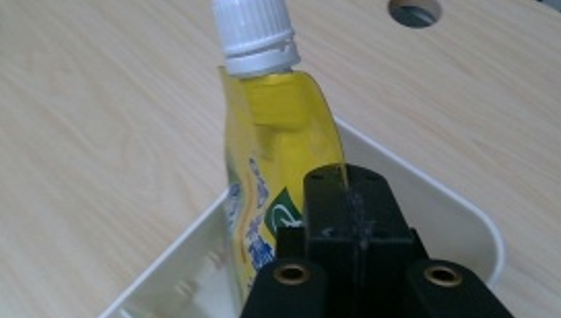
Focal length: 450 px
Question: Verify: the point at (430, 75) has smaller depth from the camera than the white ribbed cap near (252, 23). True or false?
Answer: false

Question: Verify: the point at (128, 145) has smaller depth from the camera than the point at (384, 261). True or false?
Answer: false

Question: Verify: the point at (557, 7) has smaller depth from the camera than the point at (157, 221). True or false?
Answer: false

